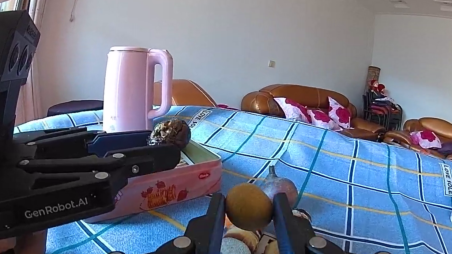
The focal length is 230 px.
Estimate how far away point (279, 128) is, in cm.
51.6
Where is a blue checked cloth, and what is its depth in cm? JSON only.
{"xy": [371, 196], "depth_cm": 31.7}
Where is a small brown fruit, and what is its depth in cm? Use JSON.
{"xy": [249, 208], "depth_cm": 11.0}
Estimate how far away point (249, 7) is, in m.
2.458
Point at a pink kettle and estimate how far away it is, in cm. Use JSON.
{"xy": [129, 79], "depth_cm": 45.8}
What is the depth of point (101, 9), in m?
1.658
